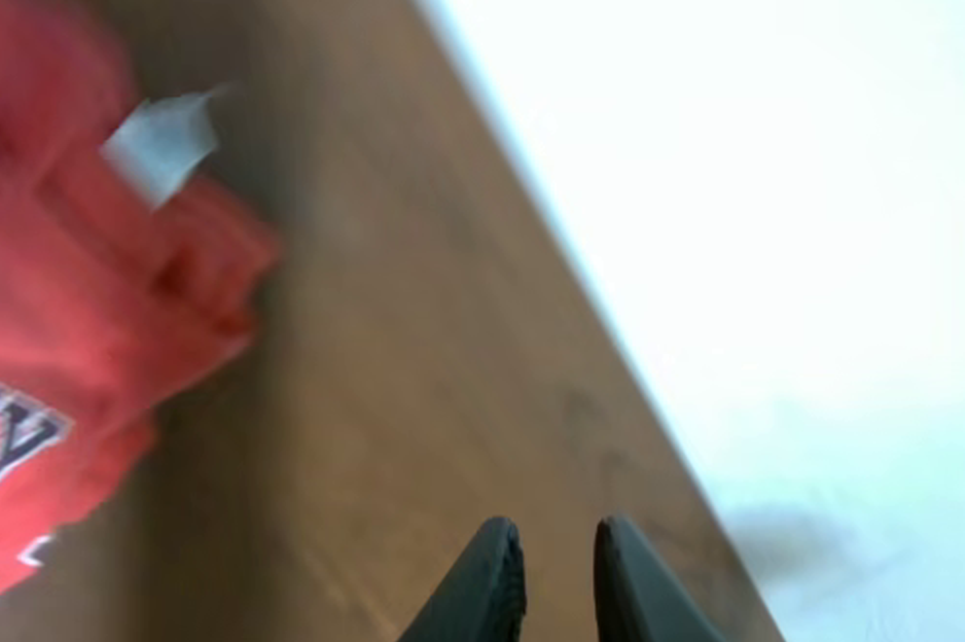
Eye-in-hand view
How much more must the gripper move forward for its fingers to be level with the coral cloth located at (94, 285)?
Around 15.6 centimeters to go.
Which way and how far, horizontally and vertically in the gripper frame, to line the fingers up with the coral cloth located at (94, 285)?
The in-plane displacement from the gripper axis to the coral cloth located at (94, 285) amounts to 18.2 centimeters to the left and 2.2 centimeters down.
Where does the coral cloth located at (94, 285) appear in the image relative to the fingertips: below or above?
The coral cloth located at (94, 285) appears above the fingertips in the image.
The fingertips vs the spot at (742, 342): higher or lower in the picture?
In the picture, the fingertips appear lower than the spot at (742, 342).
